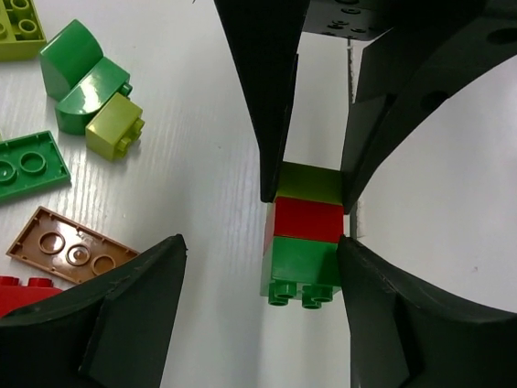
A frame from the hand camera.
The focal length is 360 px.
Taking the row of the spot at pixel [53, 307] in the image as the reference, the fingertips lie above it.
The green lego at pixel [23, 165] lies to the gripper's left.
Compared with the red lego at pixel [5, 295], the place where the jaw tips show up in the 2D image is higher.
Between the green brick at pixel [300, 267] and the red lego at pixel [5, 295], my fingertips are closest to the green brick.
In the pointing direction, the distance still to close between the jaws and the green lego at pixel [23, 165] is 7 cm.
